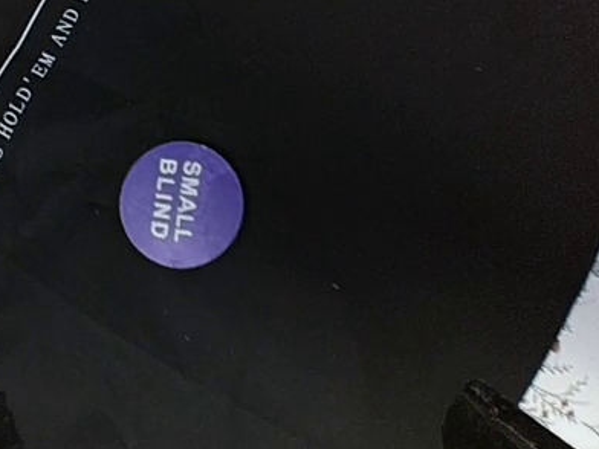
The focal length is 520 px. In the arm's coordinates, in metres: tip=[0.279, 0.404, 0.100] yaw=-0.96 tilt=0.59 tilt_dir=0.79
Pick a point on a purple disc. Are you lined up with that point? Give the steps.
Purple disc: at (181, 190)
Going straight down, the gripper lands at: (262, 332)
Offset right in the image ≈ -0.028 m
Offset up in the image ≈ 0.054 m
Image right, in the arm's axes = (cos(yaw), sin(yaw)) = (cos(-0.96), sin(-0.96)) = (0.574, -0.819)
Image up, in the arm's axes = (-sin(yaw), cos(yaw)) = (0.819, 0.574)
Move = offset right * image right + offset up * image up = -0.028 * (0.574, -0.819) + 0.054 * (0.819, 0.574) = (0.028, 0.054) m
Target = tip + move = (0.279, 0.404) + (0.028, 0.054) = (0.307, 0.458) m
Distance to move = sqrt(0.028^2 + 0.054^2) = 0.061 m
Lined up (within 0.02 m)? 0.061 >= 0.02, so no
